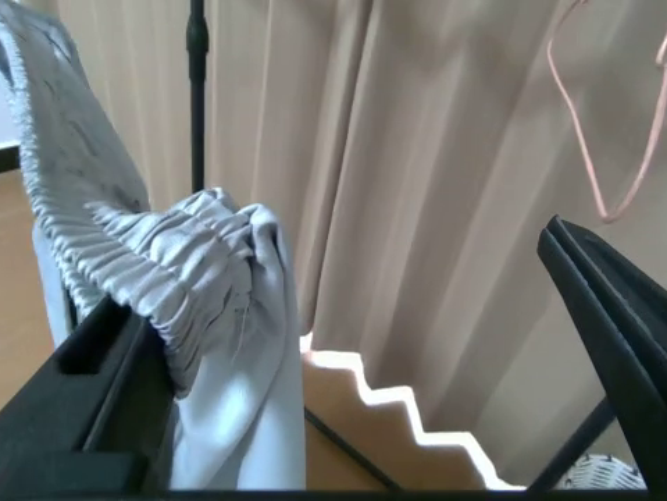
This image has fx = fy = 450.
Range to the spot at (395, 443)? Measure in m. 1.005 meters
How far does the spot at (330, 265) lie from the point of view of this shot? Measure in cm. 101.5 centimeters
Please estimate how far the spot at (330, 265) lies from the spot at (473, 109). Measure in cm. 46.8 centimeters
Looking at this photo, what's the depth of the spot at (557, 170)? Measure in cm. 67.3 centimeters
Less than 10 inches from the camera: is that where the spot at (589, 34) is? no
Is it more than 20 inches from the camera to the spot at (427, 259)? yes
